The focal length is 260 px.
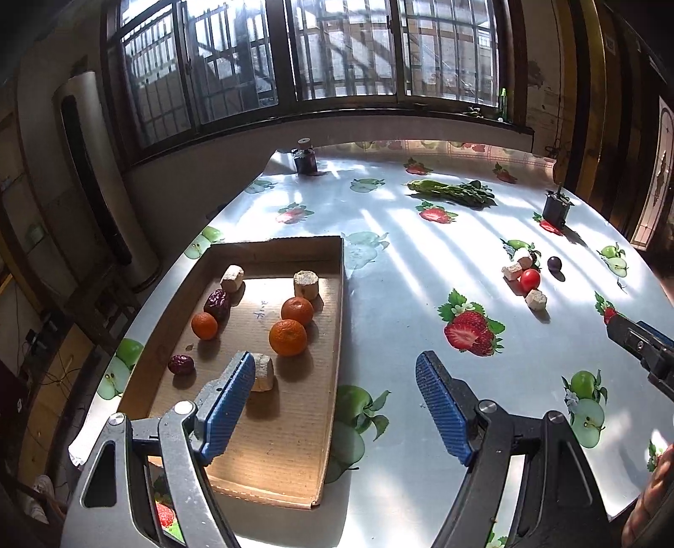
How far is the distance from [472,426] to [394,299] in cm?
22.8

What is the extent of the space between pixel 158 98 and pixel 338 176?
5.746 ft

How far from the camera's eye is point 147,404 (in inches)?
7.82

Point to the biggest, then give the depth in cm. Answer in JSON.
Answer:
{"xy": [287, 337], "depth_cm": 22.7}

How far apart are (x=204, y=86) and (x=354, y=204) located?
5.003ft

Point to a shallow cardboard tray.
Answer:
(333,337)

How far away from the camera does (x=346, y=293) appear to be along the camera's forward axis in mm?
307

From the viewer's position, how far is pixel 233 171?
1.330 m

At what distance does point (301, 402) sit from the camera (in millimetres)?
207

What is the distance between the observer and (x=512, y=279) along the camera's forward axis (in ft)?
0.923

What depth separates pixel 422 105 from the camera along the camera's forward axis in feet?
3.391

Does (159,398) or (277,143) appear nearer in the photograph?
(159,398)

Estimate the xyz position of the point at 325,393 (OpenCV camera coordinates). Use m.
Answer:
(-0.009, 0.095, 0.213)

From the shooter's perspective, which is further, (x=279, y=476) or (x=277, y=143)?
(x=277, y=143)

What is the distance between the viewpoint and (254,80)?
1101 millimetres

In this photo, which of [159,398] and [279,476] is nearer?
[279,476]

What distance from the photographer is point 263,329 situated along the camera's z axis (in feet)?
0.889

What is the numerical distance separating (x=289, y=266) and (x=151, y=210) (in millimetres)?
1835

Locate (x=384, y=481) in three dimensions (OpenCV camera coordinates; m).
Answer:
(0.036, 0.149, 0.152)
